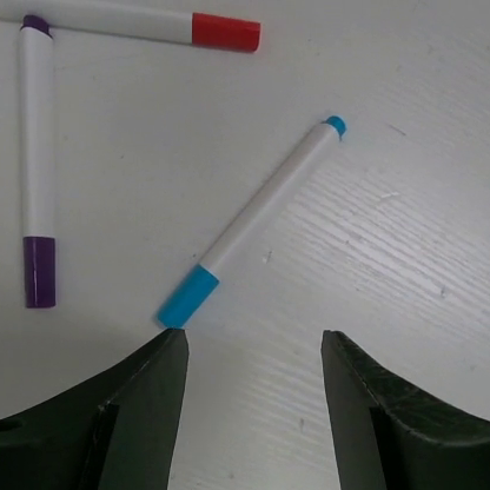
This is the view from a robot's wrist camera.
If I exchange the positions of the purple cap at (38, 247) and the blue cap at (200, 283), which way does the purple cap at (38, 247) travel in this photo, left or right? Right.
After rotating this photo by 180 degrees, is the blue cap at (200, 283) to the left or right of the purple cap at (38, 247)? Left.
